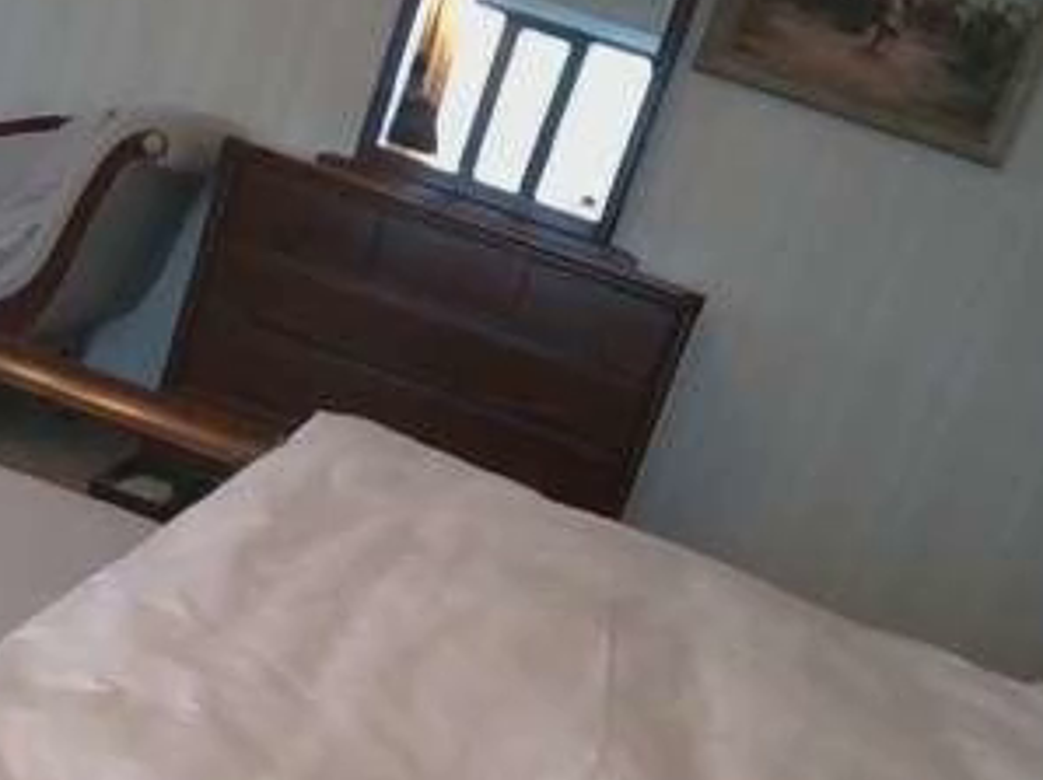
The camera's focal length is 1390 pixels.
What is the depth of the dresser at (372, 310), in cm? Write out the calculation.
Real span ~ 113.3 cm
Edges: (199, 262), (667, 394)
Span in the image = sqrt((667 - 199)**2 + (394 - 262)**2) = 486 px
Distance from the camera = focal length * real span / span in the image = 1390 * 113.3 / 486 = 324.0 cm
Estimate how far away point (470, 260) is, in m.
3.171
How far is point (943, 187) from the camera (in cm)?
343.0
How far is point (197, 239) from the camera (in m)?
3.575
